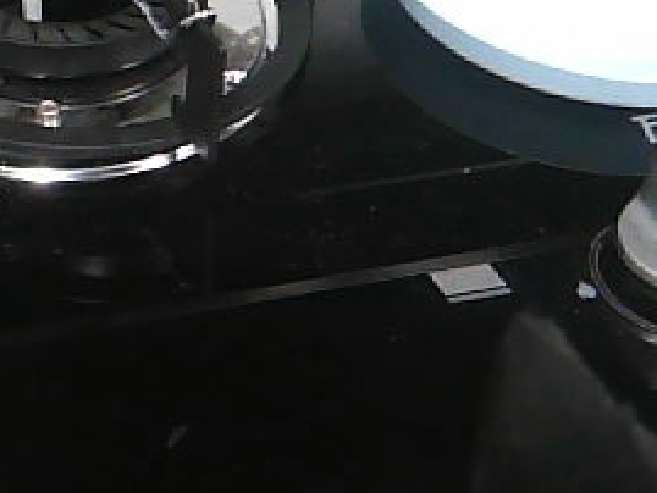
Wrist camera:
Let me know the depth of point (401, 3).
[a] 19 in [b] 34 in [c] 10 in
Answer: a
Let me know the depth of point (511, 242).
[a] 3 in [b] 16 in [c] 7 in [d] 2 in
Answer: b
Let me know the depth of point (1, 106).
[a] 6 in [b] 10 in [c] 16 in [d] 26 in
Answer: c
Let me know the depth of point (472, 289).
[a] 15 in [b] 24 in
Answer: a
Let me know the depth of point (614, 223).
[a] 9 in [b] 16 in
Answer: b
Let me know the depth of point (62, 215).
[a] 5 in [b] 9 in [c] 26 in [d] 15 in
Answer: d
Tell me the distance from the camera to point (81, 57).
[a] 16 in [b] 40 in [c] 10 in [d] 25 in
Answer: a
What's the straight distance from point (472, 289) over to point (511, 242)? Report lengths in inches. Round it.
Answer: 1 in
